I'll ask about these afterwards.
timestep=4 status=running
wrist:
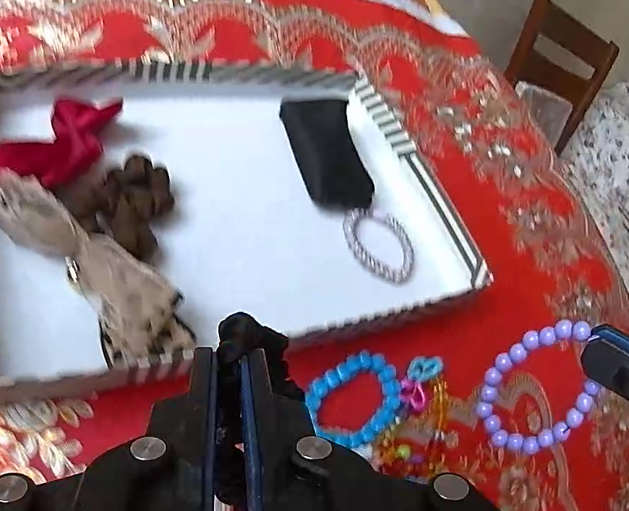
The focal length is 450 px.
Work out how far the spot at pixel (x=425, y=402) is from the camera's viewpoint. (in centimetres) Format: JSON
{"result_cm": 27.1}
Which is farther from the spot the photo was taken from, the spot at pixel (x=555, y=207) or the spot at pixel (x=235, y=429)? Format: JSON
{"result": "spot at pixel (x=555, y=207)"}
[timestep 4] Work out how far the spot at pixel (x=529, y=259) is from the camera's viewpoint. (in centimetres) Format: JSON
{"result_cm": 41.0}
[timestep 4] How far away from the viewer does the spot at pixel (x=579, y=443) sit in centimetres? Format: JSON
{"result_cm": 31.3}
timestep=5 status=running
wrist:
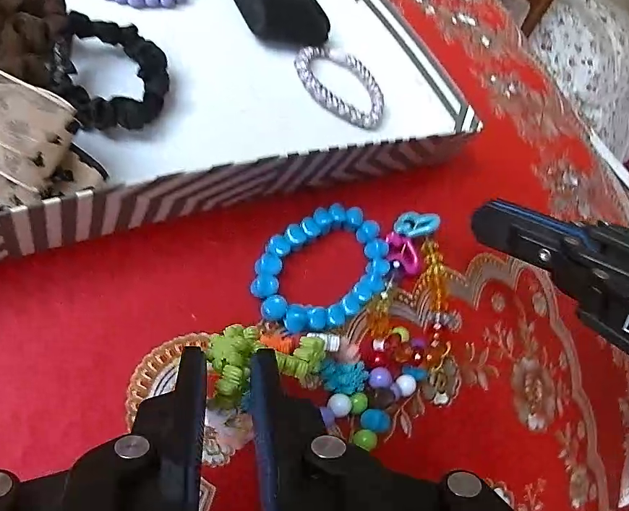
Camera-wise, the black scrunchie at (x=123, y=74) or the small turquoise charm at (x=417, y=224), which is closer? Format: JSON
{"result": "black scrunchie"}
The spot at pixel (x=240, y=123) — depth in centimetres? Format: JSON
{"result_cm": 20.6}
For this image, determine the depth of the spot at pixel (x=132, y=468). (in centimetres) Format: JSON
{"result_cm": 6.8}
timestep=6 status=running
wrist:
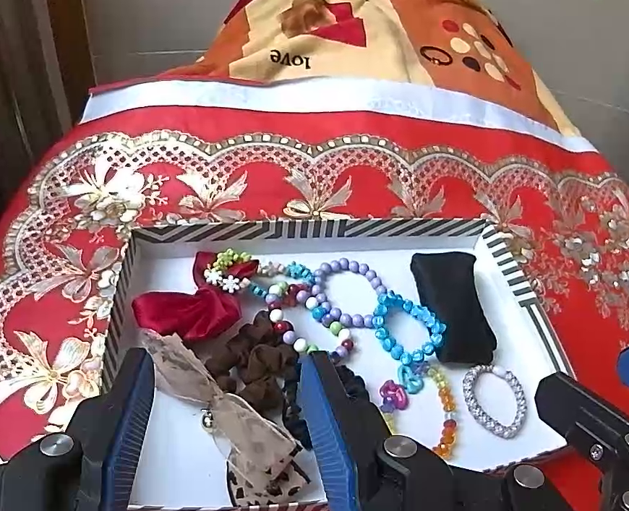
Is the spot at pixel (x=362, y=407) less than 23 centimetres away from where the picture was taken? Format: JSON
{"result": true}
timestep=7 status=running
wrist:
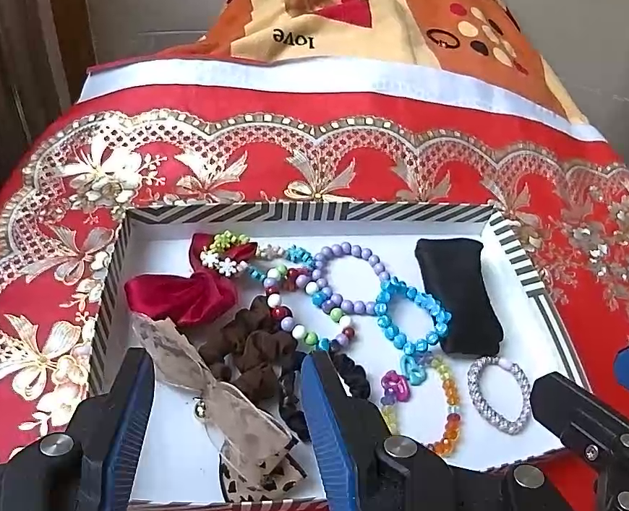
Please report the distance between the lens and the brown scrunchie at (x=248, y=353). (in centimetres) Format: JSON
{"result_cm": 27.5}
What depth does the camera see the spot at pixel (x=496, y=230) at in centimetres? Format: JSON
{"result_cm": 39.2}
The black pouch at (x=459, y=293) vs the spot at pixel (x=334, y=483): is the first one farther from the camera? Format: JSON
{"result": true}
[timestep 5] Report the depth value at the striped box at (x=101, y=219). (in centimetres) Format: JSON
{"result_cm": 13.6}
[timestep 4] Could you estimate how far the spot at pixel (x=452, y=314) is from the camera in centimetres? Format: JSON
{"result_cm": 32.4}
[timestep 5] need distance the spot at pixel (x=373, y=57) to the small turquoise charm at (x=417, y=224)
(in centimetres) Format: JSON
{"result_cm": 13.8}
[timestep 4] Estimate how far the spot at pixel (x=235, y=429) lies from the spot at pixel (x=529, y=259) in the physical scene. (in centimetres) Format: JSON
{"result_cm": 37.9}
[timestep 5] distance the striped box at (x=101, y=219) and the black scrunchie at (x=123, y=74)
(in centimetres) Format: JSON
{"result_cm": 9.2}
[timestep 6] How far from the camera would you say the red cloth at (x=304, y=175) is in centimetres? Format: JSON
{"result_cm": 45.1}
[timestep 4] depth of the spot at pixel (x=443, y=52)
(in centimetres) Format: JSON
{"result_cm": 55.7}
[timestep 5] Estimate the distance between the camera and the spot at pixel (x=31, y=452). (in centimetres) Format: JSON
{"result_cm": 11.3}
